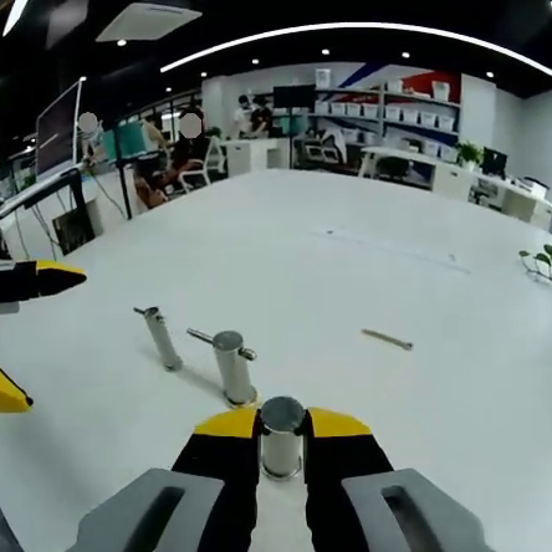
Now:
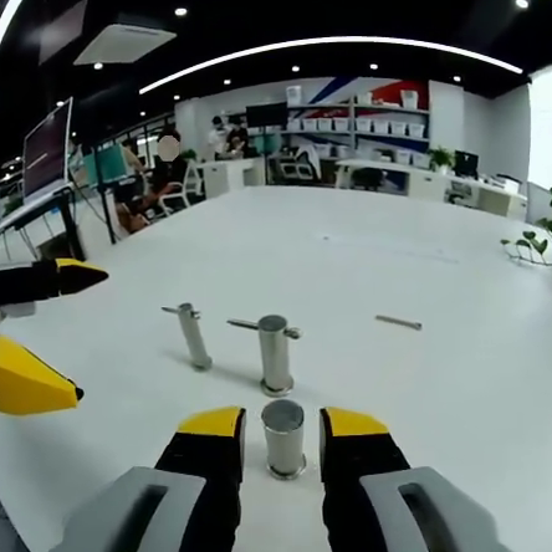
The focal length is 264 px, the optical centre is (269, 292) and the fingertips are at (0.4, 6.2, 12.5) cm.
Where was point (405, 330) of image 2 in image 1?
[393, 348]
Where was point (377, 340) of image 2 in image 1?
[362, 354]
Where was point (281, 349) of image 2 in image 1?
[236, 369]
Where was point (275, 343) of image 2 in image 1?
[234, 360]
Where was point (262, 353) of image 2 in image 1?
[220, 368]
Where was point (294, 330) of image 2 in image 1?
[248, 351]
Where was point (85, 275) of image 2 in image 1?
[63, 277]
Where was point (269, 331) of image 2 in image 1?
[222, 350]
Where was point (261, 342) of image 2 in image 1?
[218, 358]
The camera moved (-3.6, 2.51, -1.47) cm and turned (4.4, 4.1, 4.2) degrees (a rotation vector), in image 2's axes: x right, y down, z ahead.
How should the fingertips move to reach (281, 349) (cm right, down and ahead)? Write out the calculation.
Match in image 1: (236, 369)
Lens distortion: small
Corrected for the turn = (236, 369) rotated by (-4.4, -4.1, -4.2) degrees = (222, 396)
Disparity in x = 222 - 281 = -59 px
Pixels from centre = 222 - 269 = -47 px
Depth = (focal length · move right - pixels from centre · move ahead) / disparity = (264 · (-3.6) - (-47) · (-1.47)) / (-59) = (-950.4 - 69.09) / (-59) = -1019.49 / (-59) = 17.3 cm
Right of the camera ≈ 0.8 cm
Down from the camera ≈ 3.9 cm
Offset = (right, down, depth) - fingertips = (0.8, 3.9, 17.3) - (0.4, 6.2, 12.5) = (0.4, -2.3, 4.8) cm
Between the fingers? no
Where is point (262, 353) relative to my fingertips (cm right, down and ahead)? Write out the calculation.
Match in image 1: (220, 368)
Lens distortion: small
Corrected for the turn = (220, 368) rotated by (-4.4, -4.1, -4.2) degrees = (205, 396)
Disparity in x = 205 - 262 = -57 px
Pixels from centre = 205 - 269 = -64 px
Depth = (focal length · move right - pixels from centre · move ahead) / disparity = (264 · (-3.6) - (-64) · (-1.47)) / (-57) = (-950.4 - 94.08) / (-57) = -1044.48 / (-57) = 18.3 cm
Right of the camera = (x - centre x) · depth / focal length = (262 - 269) · 18.3 / 264 = -0.5 cm
Down from the camera = (y - centre y) · depth / focal length = (353 - 292) · 18.3 / 264 = 4.2 cm
Offset = (right, down, depth) - fingertips = (-0.5, 4.2, 18.3) - (0.4, 6.2, 12.5) = (-0.9, -2.0, 5.8) cm
Between the fingers? no
